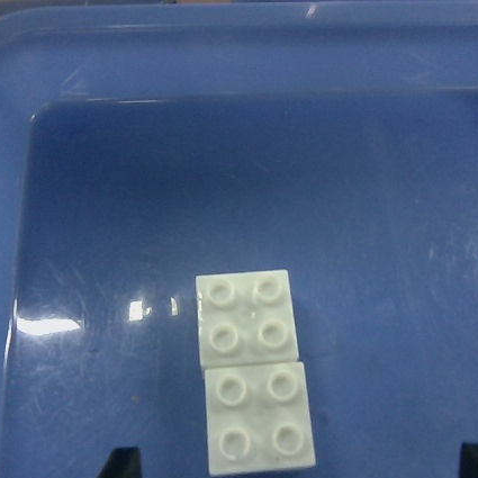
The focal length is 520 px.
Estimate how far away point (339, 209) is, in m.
0.215
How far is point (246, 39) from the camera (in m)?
0.219
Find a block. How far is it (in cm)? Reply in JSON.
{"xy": [258, 404], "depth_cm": 16.2}
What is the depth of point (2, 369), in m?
0.181
